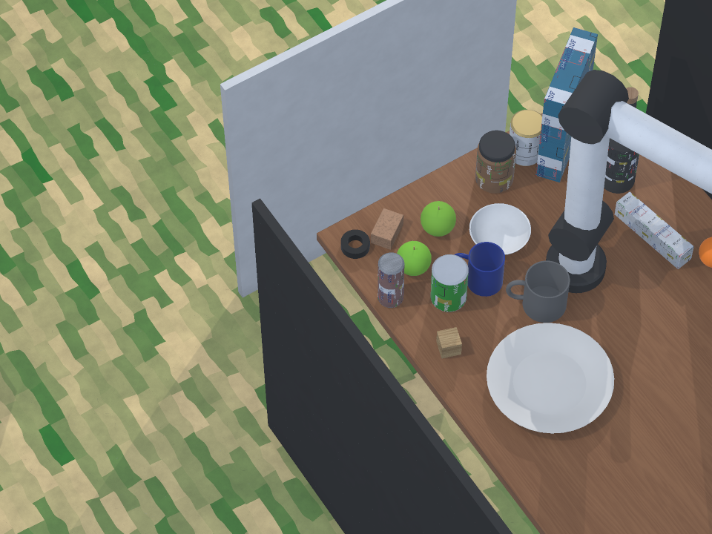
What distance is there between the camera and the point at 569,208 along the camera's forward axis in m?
4.469

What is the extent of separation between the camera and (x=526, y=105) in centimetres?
580.6

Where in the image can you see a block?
(449, 343)

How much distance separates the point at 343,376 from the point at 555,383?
1.392 feet

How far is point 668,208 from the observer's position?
477.2 centimetres

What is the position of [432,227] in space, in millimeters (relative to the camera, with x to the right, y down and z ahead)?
(159, -82, 4688)

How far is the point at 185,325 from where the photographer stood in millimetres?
5451

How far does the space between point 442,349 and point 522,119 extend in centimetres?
55.3

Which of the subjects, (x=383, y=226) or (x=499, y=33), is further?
(x=499, y=33)

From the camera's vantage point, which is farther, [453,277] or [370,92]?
[370,92]

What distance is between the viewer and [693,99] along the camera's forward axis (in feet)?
16.324

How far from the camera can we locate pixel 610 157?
4.700m

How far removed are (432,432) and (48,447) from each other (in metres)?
1.345

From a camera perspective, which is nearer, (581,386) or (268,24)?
(581,386)

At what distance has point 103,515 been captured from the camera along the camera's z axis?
5175 millimetres

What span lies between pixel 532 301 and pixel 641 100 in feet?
4.563

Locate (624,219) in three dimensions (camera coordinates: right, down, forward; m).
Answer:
(0.563, -0.099, 4.741)

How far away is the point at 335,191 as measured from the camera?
537.0cm
